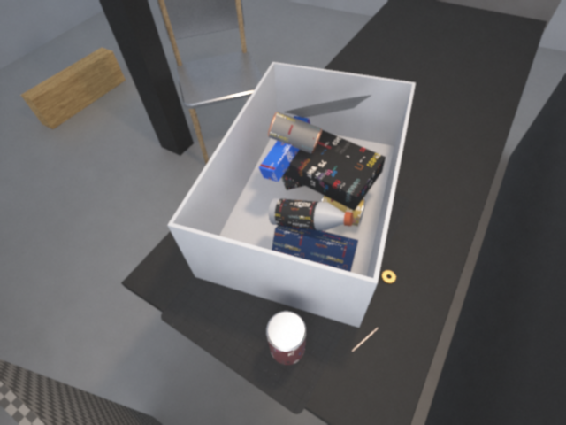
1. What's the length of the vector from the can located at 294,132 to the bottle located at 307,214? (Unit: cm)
That's roughly 21.8 centimeters.
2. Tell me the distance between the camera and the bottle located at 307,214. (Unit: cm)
The bottle located at 307,214 sits about 73.1 centimeters away.
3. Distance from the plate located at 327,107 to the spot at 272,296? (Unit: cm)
About 44.6 centimeters apart.
